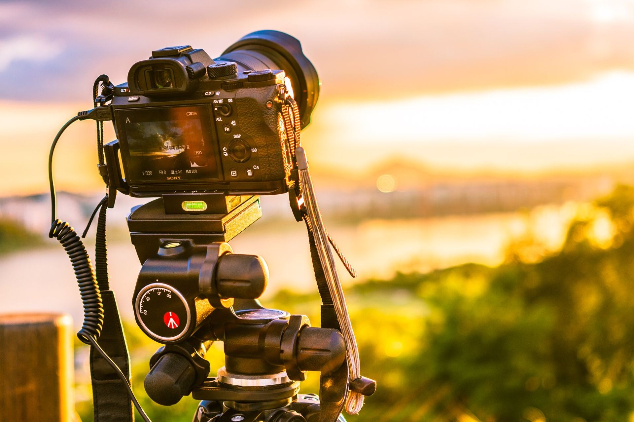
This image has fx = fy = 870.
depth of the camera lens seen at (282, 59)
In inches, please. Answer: 26.7in
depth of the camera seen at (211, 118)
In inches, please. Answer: 23.3in
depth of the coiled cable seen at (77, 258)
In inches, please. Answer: 23.7in
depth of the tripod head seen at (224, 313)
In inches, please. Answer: 24.2in
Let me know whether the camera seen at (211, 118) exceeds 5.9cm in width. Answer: Yes
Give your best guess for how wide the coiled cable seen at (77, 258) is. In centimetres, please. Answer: 1.2cm
